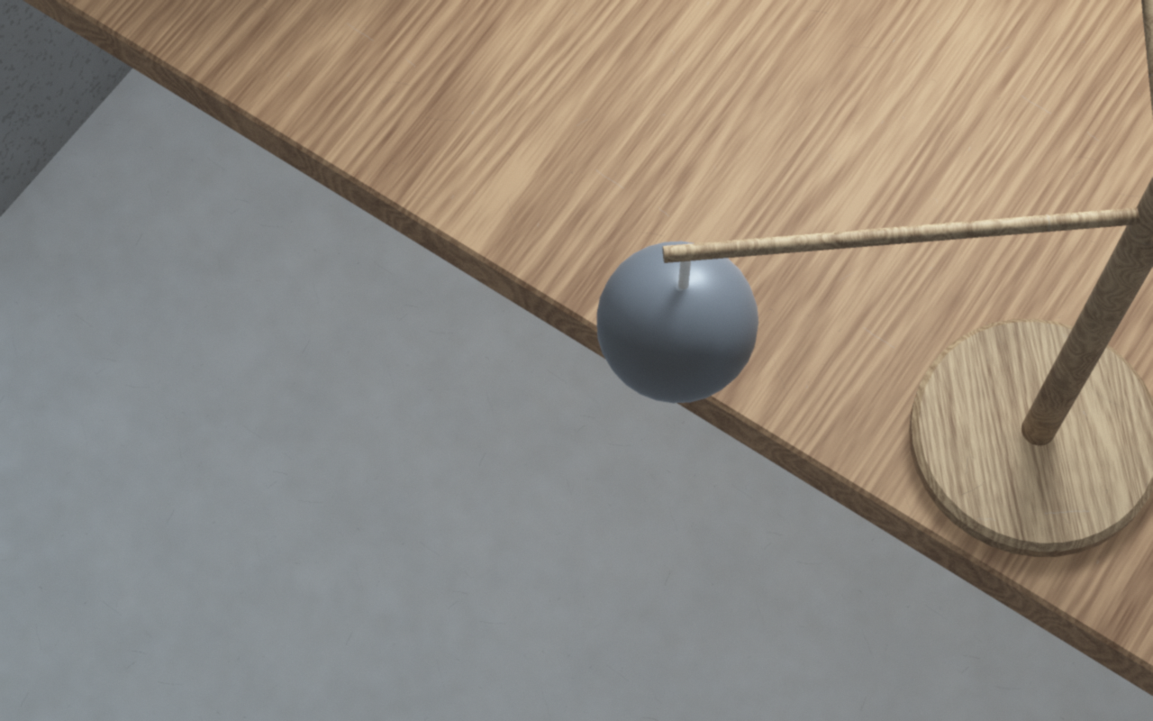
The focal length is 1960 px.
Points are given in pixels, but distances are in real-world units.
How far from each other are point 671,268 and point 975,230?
10.9 cm

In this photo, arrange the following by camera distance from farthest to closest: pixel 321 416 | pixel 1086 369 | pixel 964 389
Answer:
pixel 321 416 > pixel 964 389 > pixel 1086 369

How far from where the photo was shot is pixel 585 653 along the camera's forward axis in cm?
166.2

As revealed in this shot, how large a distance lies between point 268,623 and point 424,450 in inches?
8.01

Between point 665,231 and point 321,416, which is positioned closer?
point 665,231

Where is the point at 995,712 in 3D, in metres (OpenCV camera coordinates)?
(0.350, 0.294, 1.638)

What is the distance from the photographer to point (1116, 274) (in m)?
0.730

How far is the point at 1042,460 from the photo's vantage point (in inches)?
34.75

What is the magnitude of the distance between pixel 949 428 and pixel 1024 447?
34 millimetres

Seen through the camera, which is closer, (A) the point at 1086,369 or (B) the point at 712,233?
(A) the point at 1086,369

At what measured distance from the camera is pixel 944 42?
0.987m

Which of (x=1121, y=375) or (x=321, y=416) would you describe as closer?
(x=1121, y=375)

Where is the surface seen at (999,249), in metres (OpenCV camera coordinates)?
(0.203, -0.053, 0.941)

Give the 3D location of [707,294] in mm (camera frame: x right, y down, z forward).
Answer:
(48, -24, 712)

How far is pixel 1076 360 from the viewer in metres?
0.800

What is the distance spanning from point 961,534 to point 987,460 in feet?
0.117

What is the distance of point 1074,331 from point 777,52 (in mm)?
263

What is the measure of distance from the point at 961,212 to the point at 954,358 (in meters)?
0.085

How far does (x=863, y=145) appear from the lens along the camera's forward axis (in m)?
0.964

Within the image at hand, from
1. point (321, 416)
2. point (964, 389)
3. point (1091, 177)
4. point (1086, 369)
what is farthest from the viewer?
point (321, 416)

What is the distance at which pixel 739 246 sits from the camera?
686 millimetres

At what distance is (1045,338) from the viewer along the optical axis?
907mm

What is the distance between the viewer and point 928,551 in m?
0.902
